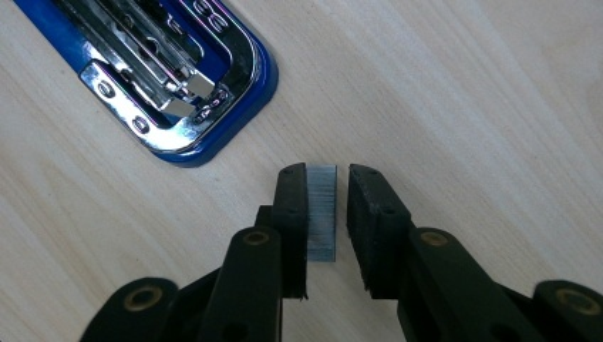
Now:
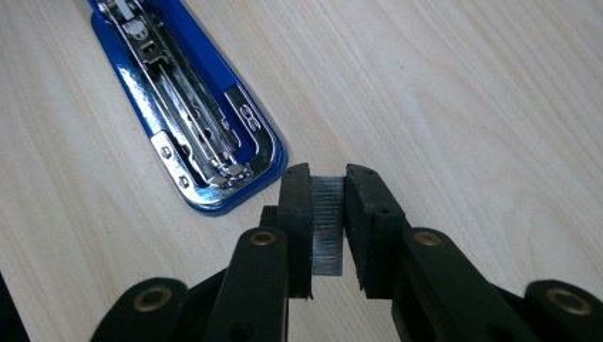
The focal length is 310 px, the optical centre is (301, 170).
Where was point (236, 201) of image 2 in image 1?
[220, 140]
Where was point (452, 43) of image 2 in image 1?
out of view
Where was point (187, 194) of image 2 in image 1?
[150, 142]
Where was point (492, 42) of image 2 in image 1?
out of view
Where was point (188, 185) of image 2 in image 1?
[148, 129]
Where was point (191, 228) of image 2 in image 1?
[170, 187]
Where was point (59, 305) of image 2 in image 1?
[34, 311]
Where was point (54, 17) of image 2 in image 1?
out of view
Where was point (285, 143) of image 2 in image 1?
[269, 47]
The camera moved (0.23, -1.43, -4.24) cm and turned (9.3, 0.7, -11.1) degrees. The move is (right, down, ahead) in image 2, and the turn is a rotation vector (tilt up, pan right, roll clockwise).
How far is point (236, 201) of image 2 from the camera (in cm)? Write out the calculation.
Match in image 1: (220, 140)
Lens distortion: small
With the camera's turn undone = (220, 140) rotated by (-9.3, -0.7, 11.1) degrees = (219, 175)
Shift in y = 175 − 201 = -26 px
Pixels from centre = 175 − 170 = 5 px
Depth = (focal length × move down − pixels from centre × move ahead) / shift = (310 × (-1.43) − 5 × (-4.24)) / (-26) = (-443.3 − (-21.2)) / (-26) = -422.1 / (-26) = 16.2 cm
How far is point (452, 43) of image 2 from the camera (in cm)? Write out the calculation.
Match in image 1: out of view, so can't triangulate
Estimated depth ≈ 17.2 cm
